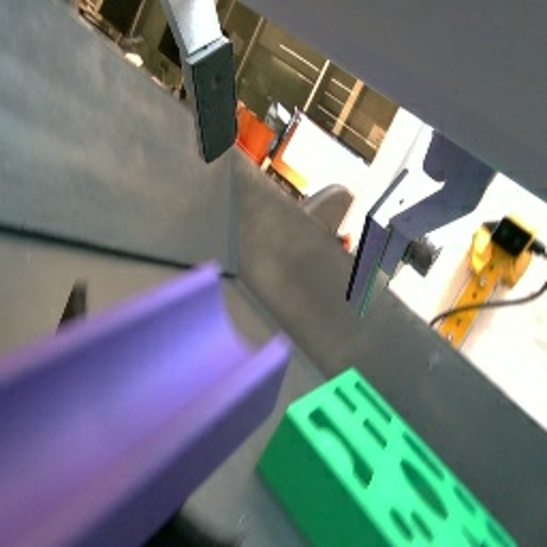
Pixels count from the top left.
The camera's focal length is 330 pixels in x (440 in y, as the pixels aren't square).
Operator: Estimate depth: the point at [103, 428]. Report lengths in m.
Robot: 0.121 m
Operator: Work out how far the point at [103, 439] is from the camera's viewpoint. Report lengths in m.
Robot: 0.119 m
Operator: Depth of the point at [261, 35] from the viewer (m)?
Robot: 4.969 m
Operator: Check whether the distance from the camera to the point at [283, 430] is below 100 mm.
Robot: No
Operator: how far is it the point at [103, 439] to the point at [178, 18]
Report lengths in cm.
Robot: 12.0 cm
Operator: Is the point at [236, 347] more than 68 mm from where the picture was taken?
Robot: Yes
